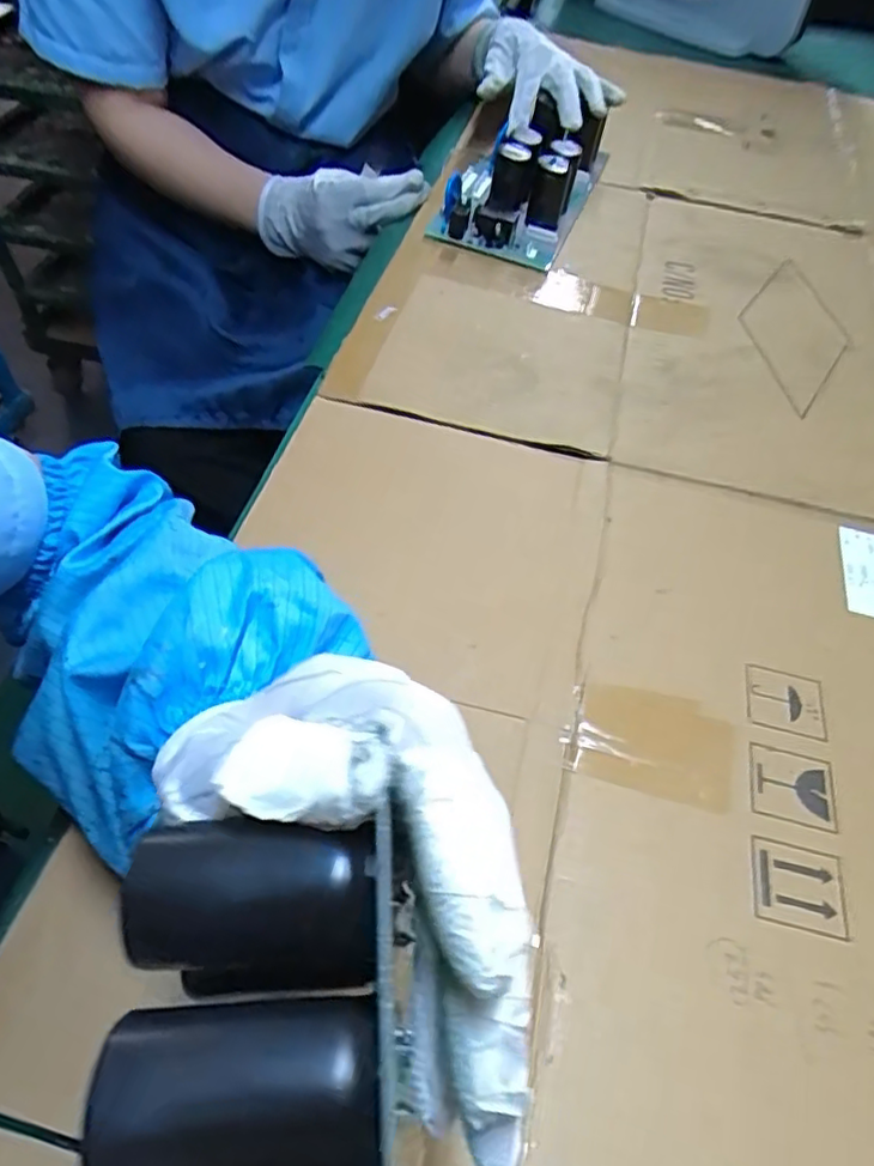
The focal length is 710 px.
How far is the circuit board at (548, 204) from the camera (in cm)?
64.3
